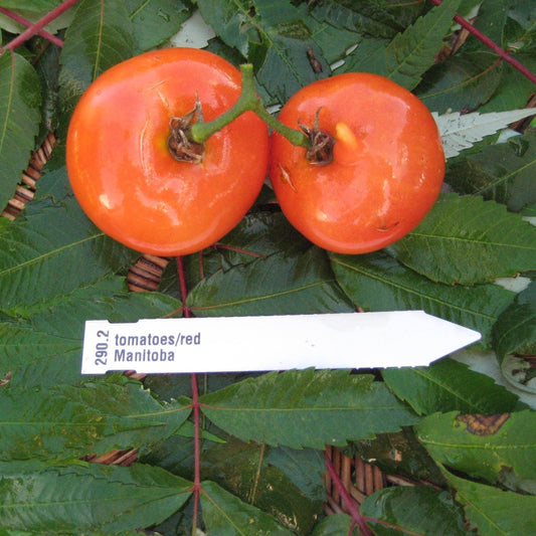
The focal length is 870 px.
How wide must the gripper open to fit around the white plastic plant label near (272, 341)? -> 1.9 cm.
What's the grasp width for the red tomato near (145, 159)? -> 6.2 cm.
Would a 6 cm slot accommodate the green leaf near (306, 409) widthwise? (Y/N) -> Y.
